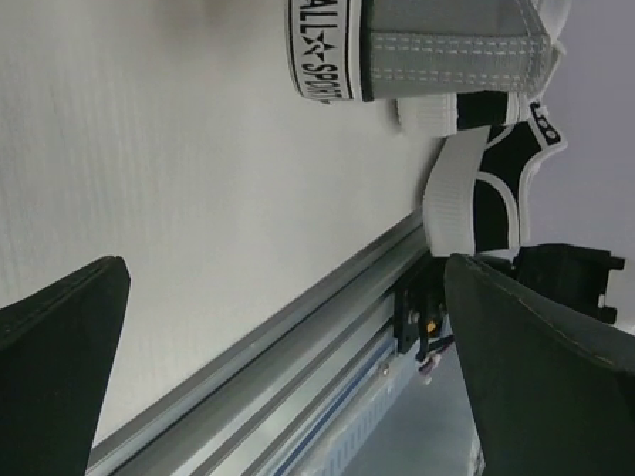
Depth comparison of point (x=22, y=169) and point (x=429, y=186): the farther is point (x=429, y=186).
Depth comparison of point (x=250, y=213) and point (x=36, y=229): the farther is point (x=250, y=213).
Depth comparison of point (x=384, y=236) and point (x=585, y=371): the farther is point (x=384, y=236).
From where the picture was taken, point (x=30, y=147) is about 15.7 cm away.
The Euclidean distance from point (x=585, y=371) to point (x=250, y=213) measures 19.8 cm.
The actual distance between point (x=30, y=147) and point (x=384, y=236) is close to 30.8 cm.
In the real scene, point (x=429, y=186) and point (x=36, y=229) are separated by 35.7 cm, point to point.
